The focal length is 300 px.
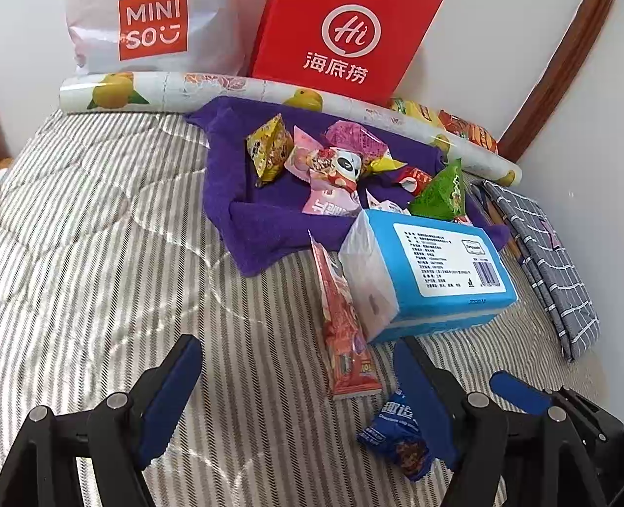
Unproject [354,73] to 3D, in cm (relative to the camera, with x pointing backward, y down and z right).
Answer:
(-39.1, -26.9, 6.7)

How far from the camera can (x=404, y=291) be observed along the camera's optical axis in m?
0.188

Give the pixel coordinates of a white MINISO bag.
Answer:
(151, 2)

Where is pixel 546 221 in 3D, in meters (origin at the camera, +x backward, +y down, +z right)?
(-0.497, -0.070, 0.500)

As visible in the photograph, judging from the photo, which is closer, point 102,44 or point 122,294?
point 122,294

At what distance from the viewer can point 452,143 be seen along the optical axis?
46.5 centimetres

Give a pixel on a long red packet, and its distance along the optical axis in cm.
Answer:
(343, 336), 20.0 cm

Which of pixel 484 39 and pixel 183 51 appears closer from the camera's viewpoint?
pixel 183 51

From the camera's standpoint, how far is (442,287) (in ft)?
0.663

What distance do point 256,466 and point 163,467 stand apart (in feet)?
0.179

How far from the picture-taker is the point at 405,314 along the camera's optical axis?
0.610ft

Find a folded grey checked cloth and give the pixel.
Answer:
(549, 263)

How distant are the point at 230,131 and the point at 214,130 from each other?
0.051 feet

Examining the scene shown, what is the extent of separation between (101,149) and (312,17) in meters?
0.309

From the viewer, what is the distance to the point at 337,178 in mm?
252

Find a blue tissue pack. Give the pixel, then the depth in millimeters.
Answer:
(431,270), 208 millimeters

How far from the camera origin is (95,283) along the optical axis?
173mm

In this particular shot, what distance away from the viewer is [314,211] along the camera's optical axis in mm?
258

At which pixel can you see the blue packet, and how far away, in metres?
(394, 439), 0.163 metres

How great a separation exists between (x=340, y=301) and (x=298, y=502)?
0.455 ft

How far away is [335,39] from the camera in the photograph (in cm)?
34.2

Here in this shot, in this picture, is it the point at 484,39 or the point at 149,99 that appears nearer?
the point at 149,99

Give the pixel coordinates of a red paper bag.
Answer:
(343,22)
